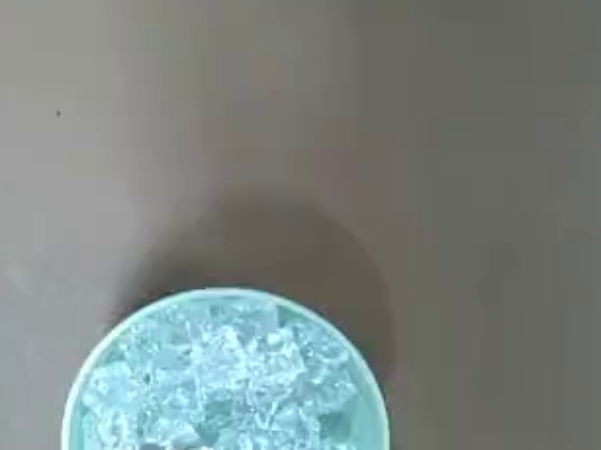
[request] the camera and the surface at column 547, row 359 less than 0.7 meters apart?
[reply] yes
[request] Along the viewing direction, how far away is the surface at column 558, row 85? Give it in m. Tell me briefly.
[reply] Maybe 0.36 meters.
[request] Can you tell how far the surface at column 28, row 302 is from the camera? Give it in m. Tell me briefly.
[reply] Depth: 0.34 meters.
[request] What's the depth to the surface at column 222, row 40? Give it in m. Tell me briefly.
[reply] About 0.34 meters from the camera.
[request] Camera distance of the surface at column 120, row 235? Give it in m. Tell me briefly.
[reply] About 0.34 meters from the camera.
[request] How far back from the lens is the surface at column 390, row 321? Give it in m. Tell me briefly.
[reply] The surface at column 390, row 321 sits about 0.36 meters away.
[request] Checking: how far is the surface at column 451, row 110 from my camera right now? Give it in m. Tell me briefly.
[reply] Around 0.35 meters.
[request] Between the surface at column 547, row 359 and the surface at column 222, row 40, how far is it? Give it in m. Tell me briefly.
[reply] Best guess: 0.21 meters.
